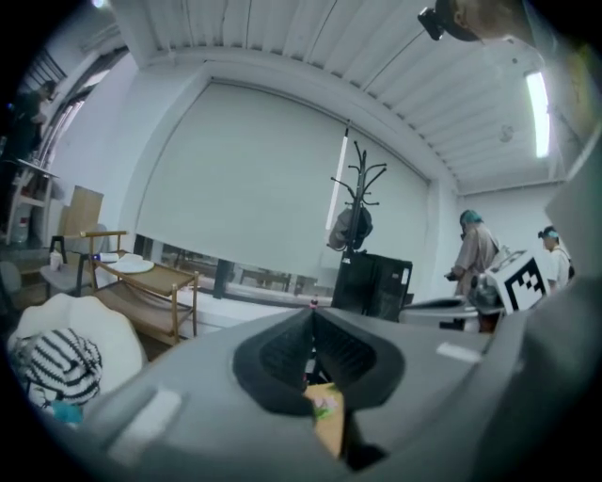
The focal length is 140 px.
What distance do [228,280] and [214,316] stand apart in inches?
13.69

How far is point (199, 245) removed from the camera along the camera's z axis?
94.8 cm

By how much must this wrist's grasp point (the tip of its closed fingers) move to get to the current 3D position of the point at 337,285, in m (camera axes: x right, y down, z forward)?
(0.180, 0.226, 0.669)

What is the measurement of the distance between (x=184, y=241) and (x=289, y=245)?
0.842 m

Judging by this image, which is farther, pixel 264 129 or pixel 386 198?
pixel 386 198

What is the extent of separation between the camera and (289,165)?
1.160m

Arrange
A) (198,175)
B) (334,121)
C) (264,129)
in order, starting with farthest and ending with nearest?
(334,121) > (264,129) > (198,175)

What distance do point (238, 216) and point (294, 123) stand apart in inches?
41.24

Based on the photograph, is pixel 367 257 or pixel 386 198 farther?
pixel 386 198

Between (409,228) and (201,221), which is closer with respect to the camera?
(201,221)

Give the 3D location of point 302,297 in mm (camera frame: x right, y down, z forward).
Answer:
(-20, 579, 1308)

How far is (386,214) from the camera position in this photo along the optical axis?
4.873 feet

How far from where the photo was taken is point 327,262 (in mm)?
1273

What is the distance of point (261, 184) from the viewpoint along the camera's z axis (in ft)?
3.576

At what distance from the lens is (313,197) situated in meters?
1.229

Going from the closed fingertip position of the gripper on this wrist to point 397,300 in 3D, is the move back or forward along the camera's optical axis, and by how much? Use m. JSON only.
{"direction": "forward", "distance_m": 0.698}

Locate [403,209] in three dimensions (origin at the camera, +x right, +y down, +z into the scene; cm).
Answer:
(126.4, -35.6, 159.0)

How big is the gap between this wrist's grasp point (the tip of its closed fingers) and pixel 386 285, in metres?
0.851

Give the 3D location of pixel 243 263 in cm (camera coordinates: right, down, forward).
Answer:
(-48.1, 20.4, 105.1)

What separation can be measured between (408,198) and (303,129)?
158.3cm

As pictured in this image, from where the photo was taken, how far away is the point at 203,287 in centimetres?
101.6

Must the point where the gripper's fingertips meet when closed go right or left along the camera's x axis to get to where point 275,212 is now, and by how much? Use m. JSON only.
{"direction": "left", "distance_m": 0.246}

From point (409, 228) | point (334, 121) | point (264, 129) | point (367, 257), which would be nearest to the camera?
point (367, 257)

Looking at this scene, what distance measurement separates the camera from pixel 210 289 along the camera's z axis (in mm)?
1029

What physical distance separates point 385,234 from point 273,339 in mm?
1694

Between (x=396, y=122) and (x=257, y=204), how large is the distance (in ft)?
6.268

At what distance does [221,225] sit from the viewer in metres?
1.000
